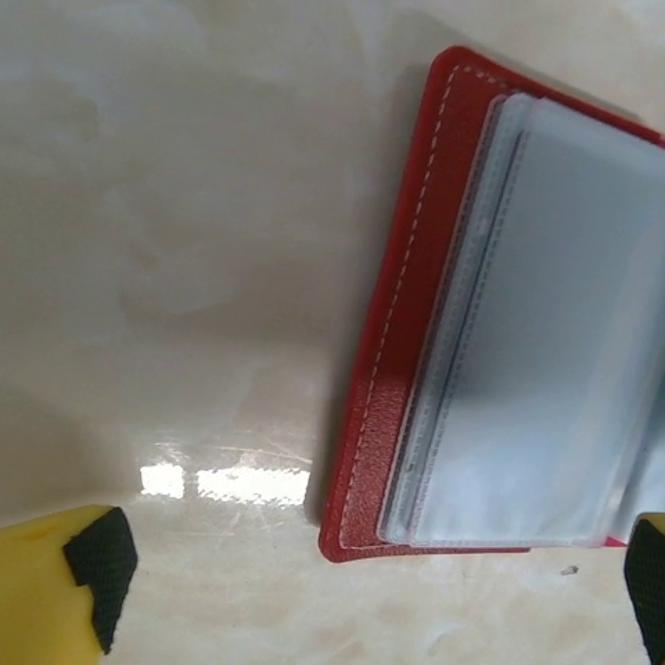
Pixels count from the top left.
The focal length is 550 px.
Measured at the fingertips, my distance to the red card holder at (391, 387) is 0.03 m.
